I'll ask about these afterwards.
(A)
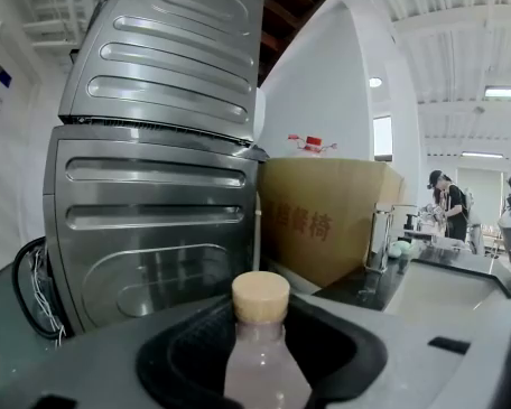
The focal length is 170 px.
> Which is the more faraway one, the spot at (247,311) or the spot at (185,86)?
the spot at (185,86)
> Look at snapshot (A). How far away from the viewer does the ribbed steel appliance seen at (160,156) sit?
339 mm
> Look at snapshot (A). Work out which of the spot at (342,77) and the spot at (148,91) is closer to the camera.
the spot at (148,91)
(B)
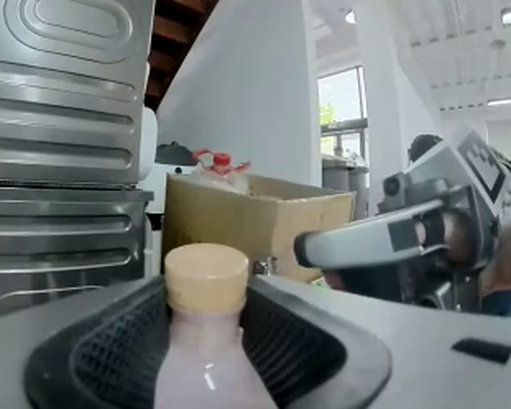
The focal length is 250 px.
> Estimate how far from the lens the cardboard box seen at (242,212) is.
700 mm
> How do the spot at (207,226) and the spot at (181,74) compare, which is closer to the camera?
the spot at (207,226)
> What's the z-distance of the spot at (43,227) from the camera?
466 mm
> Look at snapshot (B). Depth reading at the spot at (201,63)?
1782 mm
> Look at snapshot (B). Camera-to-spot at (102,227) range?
578 mm
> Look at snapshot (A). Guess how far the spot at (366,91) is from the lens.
890 mm
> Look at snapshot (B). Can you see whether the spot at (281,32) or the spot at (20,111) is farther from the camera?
the spot at (281,32)
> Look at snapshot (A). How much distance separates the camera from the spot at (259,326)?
81 mm
